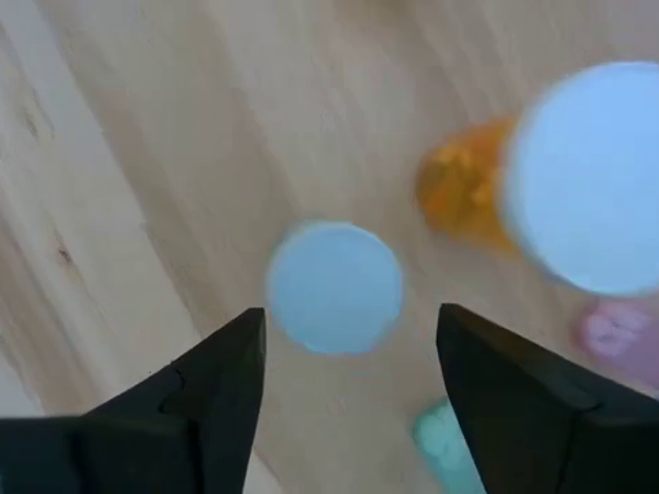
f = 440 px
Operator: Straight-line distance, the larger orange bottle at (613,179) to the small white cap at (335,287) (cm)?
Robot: Roughly 5cm.
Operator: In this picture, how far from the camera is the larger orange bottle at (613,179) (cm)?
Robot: Roughly 8cm.
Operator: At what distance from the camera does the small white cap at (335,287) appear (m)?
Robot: Roughly 0.09m.
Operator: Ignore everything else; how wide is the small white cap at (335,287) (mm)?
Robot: Roughly 26mm.
